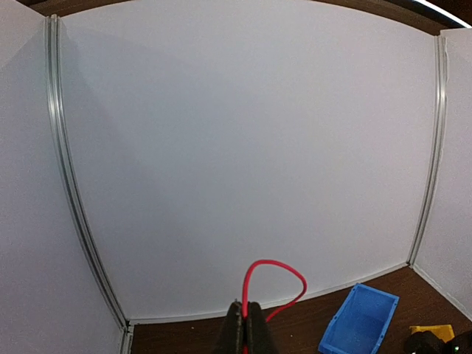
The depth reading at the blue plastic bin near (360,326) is 638 millimetres.
